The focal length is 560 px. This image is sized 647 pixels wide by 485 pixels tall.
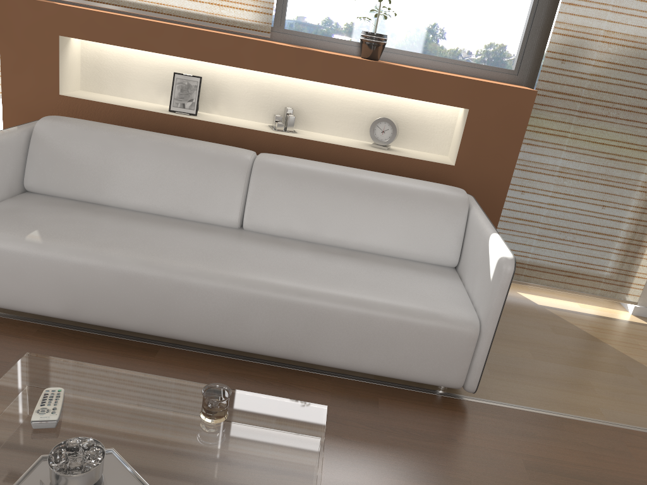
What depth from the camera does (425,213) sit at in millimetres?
2637

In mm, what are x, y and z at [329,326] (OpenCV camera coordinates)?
(23, 328, 2176)

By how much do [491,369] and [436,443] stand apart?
673 millimetres

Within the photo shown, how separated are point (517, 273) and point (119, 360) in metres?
2.35

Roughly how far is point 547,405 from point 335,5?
2.38m

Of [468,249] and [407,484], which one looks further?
[468,249]

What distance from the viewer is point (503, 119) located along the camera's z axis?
303cm

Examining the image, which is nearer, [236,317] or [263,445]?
[263,445]

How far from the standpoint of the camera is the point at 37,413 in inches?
54.8

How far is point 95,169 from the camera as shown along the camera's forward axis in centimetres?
263

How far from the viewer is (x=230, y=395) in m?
1.62

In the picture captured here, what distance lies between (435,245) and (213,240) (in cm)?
102

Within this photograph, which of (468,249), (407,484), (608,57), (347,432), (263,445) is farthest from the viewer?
(608,57)

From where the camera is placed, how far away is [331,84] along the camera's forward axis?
302 cm

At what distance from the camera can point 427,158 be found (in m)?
3.20

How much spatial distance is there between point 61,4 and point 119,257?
1780 mm

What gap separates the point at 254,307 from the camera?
2.17 m

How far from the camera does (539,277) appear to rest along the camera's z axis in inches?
135

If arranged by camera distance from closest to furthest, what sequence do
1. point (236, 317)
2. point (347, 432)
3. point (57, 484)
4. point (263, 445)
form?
point (57, 484), point (263, 445), point (347, 432), point (236, 317)

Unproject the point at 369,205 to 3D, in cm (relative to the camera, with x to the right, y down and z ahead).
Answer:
(22, -17, 264)

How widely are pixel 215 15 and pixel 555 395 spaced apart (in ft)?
8.32

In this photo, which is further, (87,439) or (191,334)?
(191,334)

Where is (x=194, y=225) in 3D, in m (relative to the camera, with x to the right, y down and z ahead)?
(-0.61, -0.08, 2.63)
